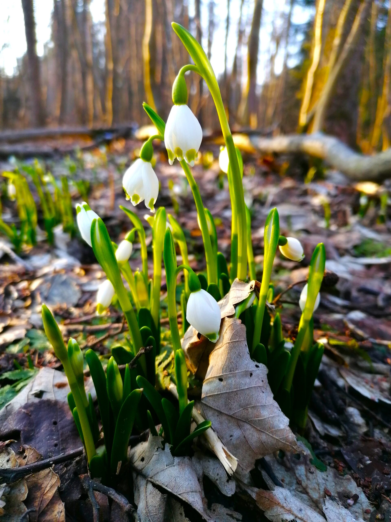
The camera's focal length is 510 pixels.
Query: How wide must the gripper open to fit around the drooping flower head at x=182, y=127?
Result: 1 cm.
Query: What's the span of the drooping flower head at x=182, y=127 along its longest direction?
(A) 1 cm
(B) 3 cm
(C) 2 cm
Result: B
